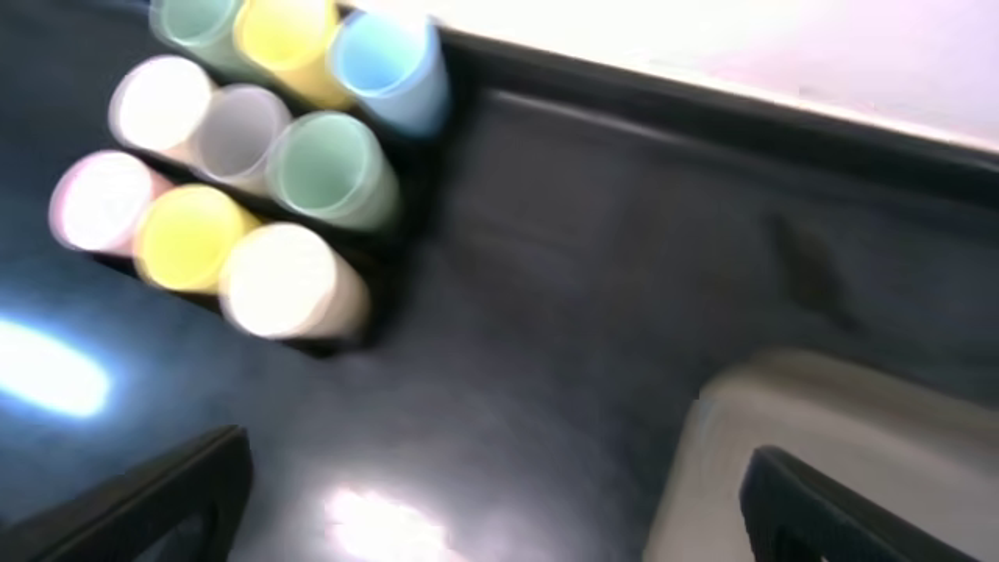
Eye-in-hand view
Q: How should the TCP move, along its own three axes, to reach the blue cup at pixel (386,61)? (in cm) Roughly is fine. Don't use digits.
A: Nine centimetres to the left; four centimetres up; thirty-three centimetres forward.
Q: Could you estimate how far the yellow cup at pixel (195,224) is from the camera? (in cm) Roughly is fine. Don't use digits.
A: Thirty-seven centimetres.
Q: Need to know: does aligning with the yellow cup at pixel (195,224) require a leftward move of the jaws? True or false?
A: True.
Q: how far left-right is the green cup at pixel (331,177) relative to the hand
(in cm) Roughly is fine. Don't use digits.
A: Thirteen centimetres to the left.
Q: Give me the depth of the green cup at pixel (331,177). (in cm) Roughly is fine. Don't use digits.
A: Thirty-seven centimetres.
